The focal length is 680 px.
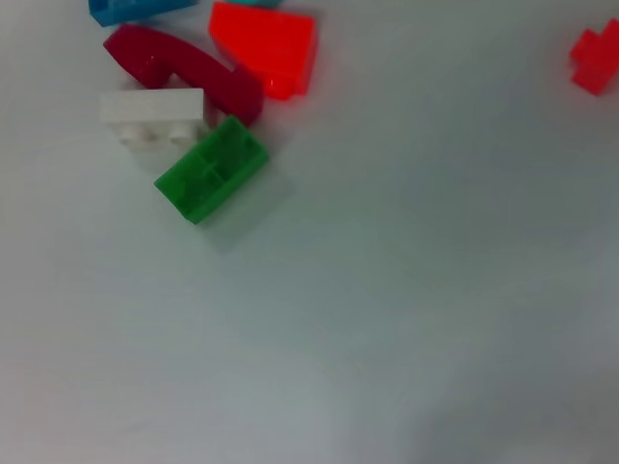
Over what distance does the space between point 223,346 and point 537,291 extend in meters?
0.095

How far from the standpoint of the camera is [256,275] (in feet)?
0.684

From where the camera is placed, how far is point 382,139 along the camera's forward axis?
8.40 inches

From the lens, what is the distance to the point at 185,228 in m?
0.213

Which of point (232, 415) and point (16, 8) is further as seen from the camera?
point (16, 8)

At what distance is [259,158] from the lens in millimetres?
207

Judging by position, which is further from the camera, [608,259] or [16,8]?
[16,8]

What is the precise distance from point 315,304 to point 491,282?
53 mm

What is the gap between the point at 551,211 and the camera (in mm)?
205

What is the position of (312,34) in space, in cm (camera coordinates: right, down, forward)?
(0.1, -6.1, 20.9)

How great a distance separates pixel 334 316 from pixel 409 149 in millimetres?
57

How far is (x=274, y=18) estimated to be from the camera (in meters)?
0.208

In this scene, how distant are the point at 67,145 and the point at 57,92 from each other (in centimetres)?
1.9

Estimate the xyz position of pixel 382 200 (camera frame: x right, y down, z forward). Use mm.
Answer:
(23, -10, 210)

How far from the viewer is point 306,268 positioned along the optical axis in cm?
20.8

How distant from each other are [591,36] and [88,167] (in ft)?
0.519

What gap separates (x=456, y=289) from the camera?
203 mm

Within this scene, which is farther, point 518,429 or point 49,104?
point 49,104

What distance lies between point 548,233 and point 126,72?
144mm

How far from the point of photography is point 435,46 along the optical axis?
217 millimetres

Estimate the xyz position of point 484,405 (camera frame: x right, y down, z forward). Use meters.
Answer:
(0.050, 0.050, 0.196)
